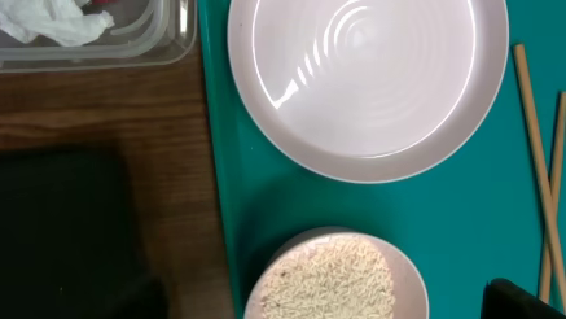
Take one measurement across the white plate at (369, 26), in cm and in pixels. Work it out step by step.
True size ≈ 18.7 cm
Edge pixels: (228, 47), (507, 47)
Size in pixels = 507 − 228 = 279 px
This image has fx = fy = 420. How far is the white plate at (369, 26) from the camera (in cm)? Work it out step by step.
Distance from the camera = focal length × true size ÷ size in pixels = 420 × 18.7 ÷ 279 = 28.2 cm
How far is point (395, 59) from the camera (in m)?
0.290
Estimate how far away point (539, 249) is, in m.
0.343
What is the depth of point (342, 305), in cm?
29.2
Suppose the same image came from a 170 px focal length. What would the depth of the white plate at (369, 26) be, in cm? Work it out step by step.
Distance from the camera = focal length × true size ÷ size in pixels = 170 × 18.7 ÷ 279 = 11.4 cm
